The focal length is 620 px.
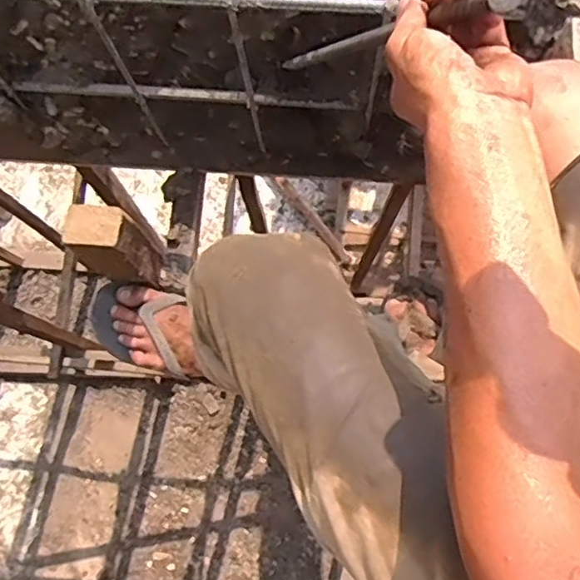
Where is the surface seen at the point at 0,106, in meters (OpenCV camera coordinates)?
(-0.368, -0.234, 0.782)

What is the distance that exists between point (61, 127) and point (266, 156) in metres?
0.294

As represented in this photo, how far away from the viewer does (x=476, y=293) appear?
311 mm

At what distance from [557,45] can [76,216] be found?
0.525 m

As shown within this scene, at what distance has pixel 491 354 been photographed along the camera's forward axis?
299 mm

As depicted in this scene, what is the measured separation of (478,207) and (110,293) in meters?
0.640

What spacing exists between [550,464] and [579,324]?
7.2 centimetres

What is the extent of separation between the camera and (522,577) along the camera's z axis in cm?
26.1

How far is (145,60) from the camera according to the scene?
0.793 metres

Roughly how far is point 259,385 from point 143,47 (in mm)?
513

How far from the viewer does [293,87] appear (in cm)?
79.1

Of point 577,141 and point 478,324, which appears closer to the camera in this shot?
point 478,324

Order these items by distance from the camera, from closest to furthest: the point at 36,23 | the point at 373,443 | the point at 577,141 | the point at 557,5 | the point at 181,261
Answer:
1. the point at 373,443
2. the point at 577,141
3. the point at 557,5
4. the point at 36,23
5. the point at 181,261

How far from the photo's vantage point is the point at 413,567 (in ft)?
1.224

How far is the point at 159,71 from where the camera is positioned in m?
0.816

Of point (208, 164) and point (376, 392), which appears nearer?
point (376, 392)

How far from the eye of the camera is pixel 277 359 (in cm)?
43.8

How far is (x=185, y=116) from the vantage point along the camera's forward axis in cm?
87.0

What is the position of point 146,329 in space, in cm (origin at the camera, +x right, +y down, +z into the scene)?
(-19.8, 5.4, 84.7)

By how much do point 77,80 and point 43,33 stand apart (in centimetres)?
7.2

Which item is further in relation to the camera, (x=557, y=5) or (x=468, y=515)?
(x=557, y=5)

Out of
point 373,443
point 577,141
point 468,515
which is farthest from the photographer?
point 577,141

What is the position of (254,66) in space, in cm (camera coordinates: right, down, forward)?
(-4.5, -28.2, 77.8)
